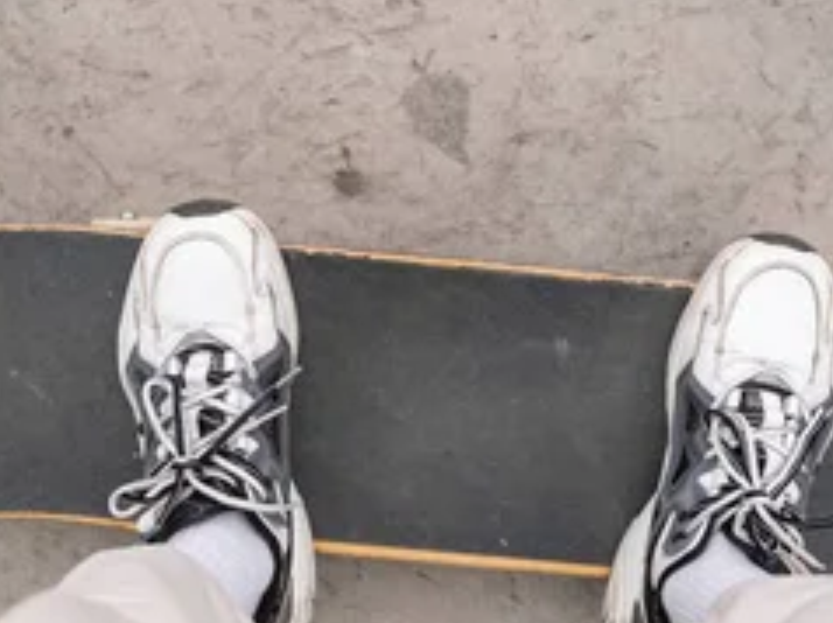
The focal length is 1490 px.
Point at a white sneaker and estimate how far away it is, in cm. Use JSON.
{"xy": [218, 397], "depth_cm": 92.9}
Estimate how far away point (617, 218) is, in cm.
97.3
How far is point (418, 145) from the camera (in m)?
0.97
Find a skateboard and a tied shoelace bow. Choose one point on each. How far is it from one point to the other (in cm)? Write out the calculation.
Skateboard: pixel (404, 404), depth ≈ 95.8 cm
Tied shoelace bow: pixel (768, 474), depth ≈ 91.7 cm
Difference in the image plane ≈ 22.8 cm
Depth difference = 95.8 - 91.7 = 4.1 cm
Total distance = √(difference in the image plane² + depth difference²) = √(22.8² + 4.1²) = 23.2 cm
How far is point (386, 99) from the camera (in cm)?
97.3
